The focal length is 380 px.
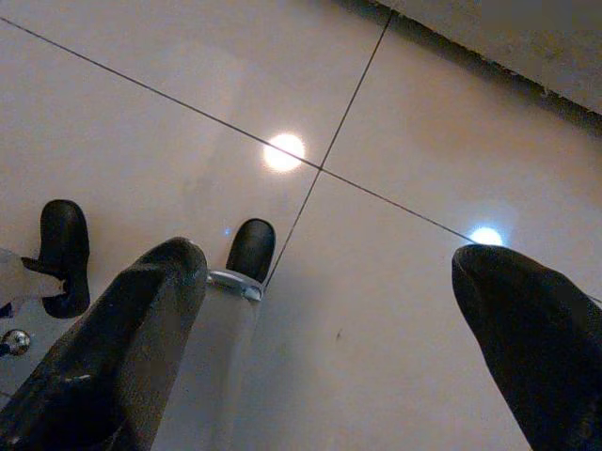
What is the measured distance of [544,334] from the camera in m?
0.069

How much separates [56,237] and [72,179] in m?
0.094

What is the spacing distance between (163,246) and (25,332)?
25.02 inches

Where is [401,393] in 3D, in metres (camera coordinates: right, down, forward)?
(0.166, 0.289, 0.634)

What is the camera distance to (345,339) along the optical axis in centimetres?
63.4

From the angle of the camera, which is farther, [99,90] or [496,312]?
[99,90]

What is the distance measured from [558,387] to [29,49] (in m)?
0.773

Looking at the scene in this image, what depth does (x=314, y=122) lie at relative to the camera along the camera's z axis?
0.622 m

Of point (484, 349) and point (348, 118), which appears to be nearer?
point (484, 349)

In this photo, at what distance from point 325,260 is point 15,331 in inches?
19.04

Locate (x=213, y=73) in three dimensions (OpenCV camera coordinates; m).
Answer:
(-0.140, -0.236, 0.607)

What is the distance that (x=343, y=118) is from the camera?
62.5 centimetres

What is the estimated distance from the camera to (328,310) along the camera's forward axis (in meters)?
0.634

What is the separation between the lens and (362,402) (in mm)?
635

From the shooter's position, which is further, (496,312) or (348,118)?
(348,118)

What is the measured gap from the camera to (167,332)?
2.98 inches

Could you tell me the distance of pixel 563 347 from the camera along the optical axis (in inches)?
2.53

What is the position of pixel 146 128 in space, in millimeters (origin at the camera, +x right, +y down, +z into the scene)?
(-249, -149, 607)

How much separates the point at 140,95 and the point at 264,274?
1.148 ft

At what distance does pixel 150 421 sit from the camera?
0.229 feet

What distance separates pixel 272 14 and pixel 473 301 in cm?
62.9
